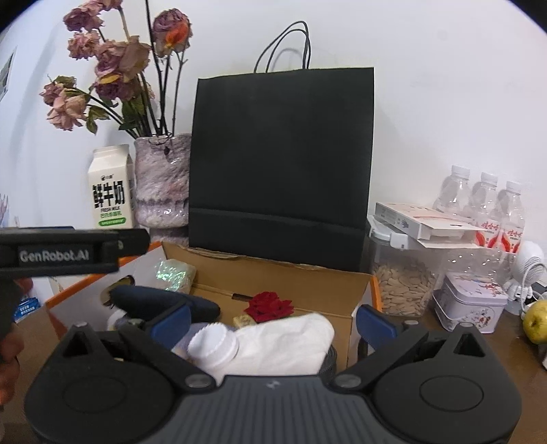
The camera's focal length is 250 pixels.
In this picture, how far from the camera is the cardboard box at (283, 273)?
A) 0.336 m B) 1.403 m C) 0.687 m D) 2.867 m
A) 0.336 m
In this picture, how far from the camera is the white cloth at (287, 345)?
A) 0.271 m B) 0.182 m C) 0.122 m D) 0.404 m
B) 0.182 m
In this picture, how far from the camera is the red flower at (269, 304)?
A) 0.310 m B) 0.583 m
A) 0.310 m
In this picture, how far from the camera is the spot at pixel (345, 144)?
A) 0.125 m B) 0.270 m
B) 0.270 m
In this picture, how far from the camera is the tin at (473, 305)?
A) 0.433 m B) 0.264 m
B) 0.264 m
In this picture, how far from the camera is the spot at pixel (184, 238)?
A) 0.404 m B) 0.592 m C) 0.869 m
A) 0.404 m
